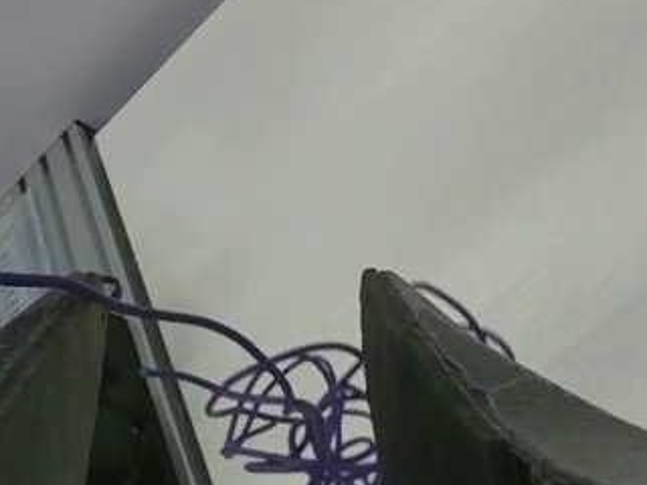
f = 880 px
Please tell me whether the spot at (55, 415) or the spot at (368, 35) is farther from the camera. spot at (368, 35)
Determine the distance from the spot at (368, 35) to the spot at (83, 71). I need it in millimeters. 272
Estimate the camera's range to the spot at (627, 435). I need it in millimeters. 84
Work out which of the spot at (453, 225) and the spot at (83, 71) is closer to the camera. spot at (453, 225)
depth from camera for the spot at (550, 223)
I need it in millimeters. 427
